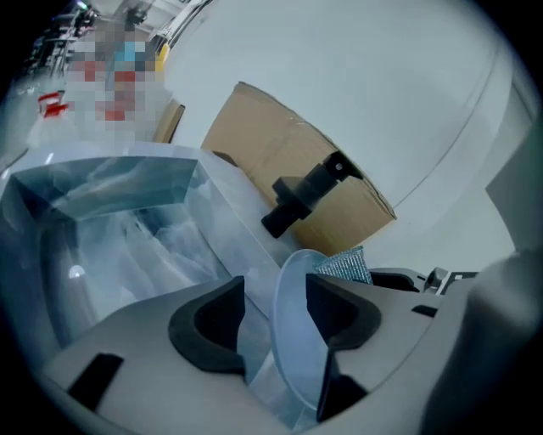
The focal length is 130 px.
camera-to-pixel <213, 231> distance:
25 centimeters
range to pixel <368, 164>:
23 centimeters
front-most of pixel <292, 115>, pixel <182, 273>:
pixel <182, 273>
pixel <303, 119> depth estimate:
26 centimeters
